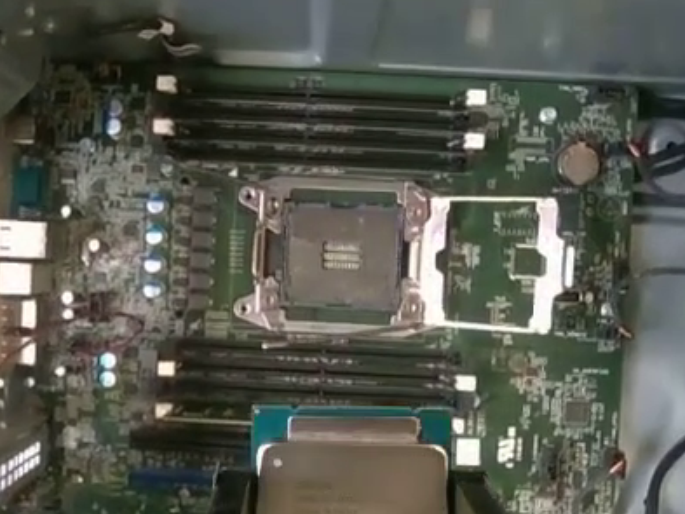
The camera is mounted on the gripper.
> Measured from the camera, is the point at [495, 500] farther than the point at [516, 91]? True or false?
false
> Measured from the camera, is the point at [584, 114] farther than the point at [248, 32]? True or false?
true
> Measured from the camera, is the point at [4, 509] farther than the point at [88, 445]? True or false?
false
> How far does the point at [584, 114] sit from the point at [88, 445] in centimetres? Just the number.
29.8
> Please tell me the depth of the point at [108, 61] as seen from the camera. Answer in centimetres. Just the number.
33.6
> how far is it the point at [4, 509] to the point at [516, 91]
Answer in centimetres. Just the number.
30.6
